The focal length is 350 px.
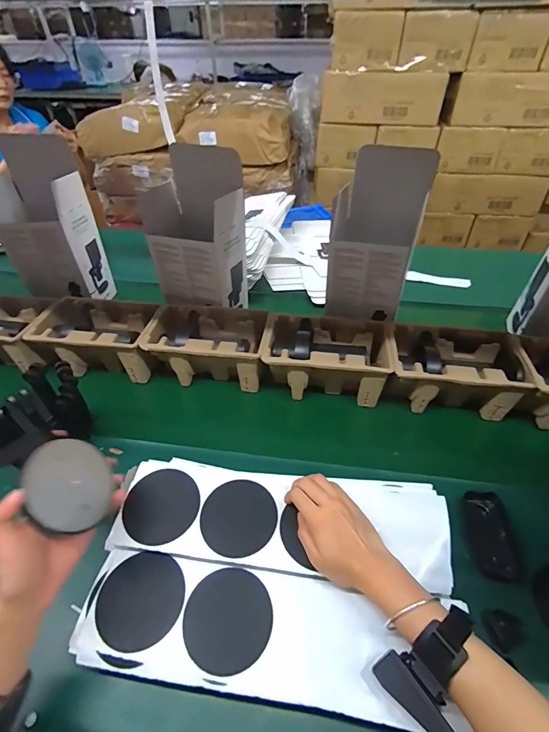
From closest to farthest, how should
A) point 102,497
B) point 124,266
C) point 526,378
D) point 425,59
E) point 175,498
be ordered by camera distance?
point 102,497 < point 175,498 < point 526,378 < point 124,266 < point 425,59

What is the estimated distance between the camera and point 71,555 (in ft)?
1.196

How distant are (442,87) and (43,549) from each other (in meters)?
1.894

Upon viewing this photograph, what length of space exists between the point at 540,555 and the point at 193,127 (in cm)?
197.6

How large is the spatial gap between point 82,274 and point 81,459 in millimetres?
583

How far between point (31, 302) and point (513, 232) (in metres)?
1.963

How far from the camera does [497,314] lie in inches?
35.44

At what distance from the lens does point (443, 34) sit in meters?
1.318

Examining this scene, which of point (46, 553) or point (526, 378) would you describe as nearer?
point (46, 553)

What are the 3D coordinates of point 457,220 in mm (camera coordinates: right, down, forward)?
(880, -698, 1702)

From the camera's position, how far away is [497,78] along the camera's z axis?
4.457 ft

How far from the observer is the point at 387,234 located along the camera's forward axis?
699 mm

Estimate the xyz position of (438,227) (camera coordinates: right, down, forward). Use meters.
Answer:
(0.802, -0.677, 1.735)

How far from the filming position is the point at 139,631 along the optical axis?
0.380 m

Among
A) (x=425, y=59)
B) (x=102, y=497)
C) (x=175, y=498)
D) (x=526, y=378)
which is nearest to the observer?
(x=102, y=497)

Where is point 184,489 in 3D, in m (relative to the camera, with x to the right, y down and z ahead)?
(-0.118, 0.162, 0.466)

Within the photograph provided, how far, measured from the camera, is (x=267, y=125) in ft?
5.469

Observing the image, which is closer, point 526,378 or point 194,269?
point 526,378

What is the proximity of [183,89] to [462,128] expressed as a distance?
1.498 meters

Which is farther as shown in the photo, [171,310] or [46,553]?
[171,310]

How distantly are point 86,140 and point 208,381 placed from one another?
178.1 cm

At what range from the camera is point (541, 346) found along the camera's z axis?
63.6 centimetres

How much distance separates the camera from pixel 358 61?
1404 mm
